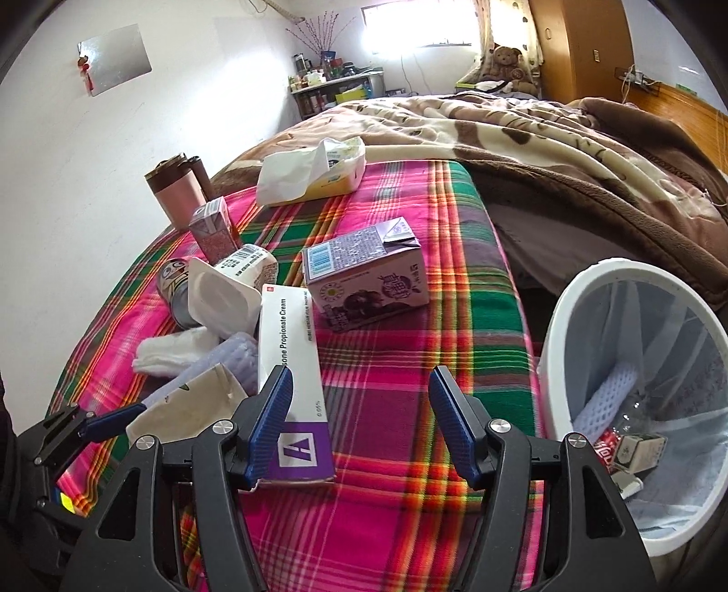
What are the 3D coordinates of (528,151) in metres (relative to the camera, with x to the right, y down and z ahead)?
(0.377, -0.331, 0.464)

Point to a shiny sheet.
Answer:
[114,59]

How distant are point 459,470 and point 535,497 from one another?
71 millimetres

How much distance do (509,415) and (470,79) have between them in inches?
99.55

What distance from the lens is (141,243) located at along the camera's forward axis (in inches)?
41.70

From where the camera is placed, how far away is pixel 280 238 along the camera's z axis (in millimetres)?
305

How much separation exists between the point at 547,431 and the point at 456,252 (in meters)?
0.154

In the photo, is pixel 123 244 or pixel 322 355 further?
pixel 123 244

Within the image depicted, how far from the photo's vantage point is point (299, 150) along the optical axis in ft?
1.124

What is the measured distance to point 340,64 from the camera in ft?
6.139

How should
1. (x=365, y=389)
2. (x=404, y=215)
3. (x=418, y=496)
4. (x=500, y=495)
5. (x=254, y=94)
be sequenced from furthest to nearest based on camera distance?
1. (x=254, y=94)
2. (x=404, y=215)
3. (x=365, y=389)
4. (x=418, y=496)
5. (x=500, y=495)

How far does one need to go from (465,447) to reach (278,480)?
0.085 metres

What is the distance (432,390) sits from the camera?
0.356 ft

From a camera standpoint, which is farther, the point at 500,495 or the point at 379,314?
the point at 379,314

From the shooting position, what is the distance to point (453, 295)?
189 millimetres

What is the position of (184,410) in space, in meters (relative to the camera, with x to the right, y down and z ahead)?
(-0.103, 0.065, 0.136)

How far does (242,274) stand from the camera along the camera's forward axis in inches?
7.17

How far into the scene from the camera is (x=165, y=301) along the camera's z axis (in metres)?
0.209
